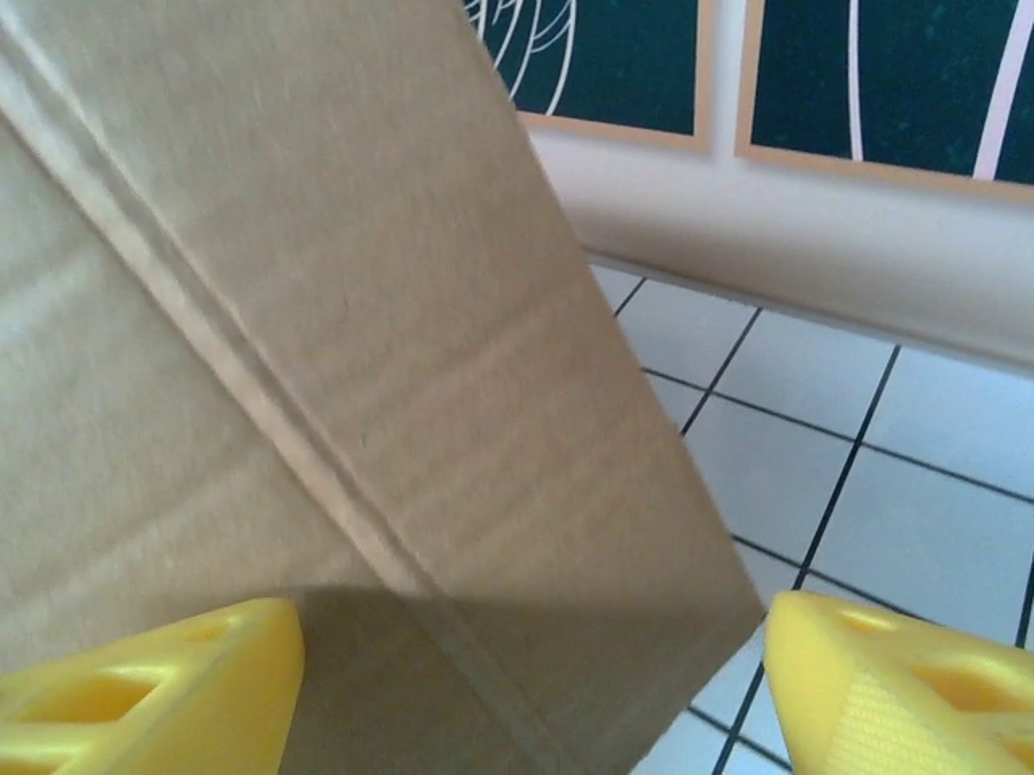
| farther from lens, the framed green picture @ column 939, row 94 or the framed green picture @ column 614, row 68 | The framed green picture @ column 614, row 68 |
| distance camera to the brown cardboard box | 8.3 cm |
